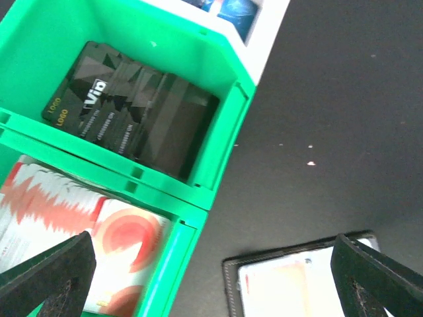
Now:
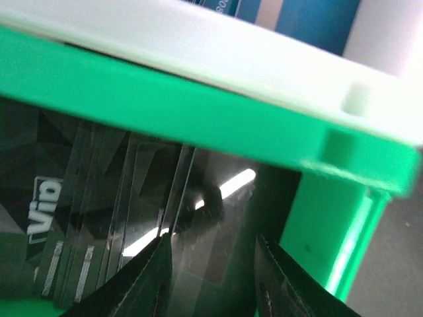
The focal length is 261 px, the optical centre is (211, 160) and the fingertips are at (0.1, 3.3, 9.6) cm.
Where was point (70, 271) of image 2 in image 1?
[98, 124]
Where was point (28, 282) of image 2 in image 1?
[75, 127]
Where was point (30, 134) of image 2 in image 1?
[100, 60]
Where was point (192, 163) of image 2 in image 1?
[167, 81]
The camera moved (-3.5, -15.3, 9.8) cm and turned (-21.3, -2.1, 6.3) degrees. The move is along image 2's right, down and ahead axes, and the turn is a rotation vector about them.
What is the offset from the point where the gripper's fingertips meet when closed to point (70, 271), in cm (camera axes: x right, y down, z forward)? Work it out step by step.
Match in image 1: (98, 124)
Lens distortion: small
Corrected for the turn = (98, 124) rotated by (21.3, 2.1, -6.3) degrees = (87, 31)
Parallax in y = 31 - 271 = -240 px
Pixels from centre = 31 - 160 = -129 px
Depth = (focal length * move down - pixels from centre * move ahead) / parallax = (261 * (-15.3) - (-129) * 9.8) / (-240) = (-3993.3 - (-1264.2)) / (-240) = -2729.1 / (-240) = 11.4 cm
Right of the camera: about -6.3 cm
Down from the camera: about 4.9 cm
From the fingertips = (right, down, depth) - fingertips = (-6.3, 4.9, 11.4) - (0.1, 3.3, 9.6) = (-6.4, 1.6, 1.8) cm
Between the fingers? no
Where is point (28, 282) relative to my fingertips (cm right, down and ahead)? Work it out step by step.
Match in image 1: (75, 127)
Lens distortion: small
Corrected for the turn = (75, 127) rotated by (21.3, 2.1, -6.3) degrees = (64, 38)
Parallax in y = 38 - 282 = -244 px
Pixels from centre = 38 - 160 = -122 px
Depth = (focal length * move down - pixels from centre * move ahead) / parallax = (261 * (-15.3) - (-122) * 9.8) / (-244) = (-3993.3 - (-1195.6)) / (-244) = -2797.7 / (-244) = 11.5 cm
Right of the camera: about -8.3 cm
Down from the camera: about 5.4 cm
From the fingertips = (right, down, depth) - fingertips = (-8.3, 5.4, 11.5) - (0.1, 3.3, 9.6) = (-8.4, 2.1, 1.9) cm
Between the fingers? no
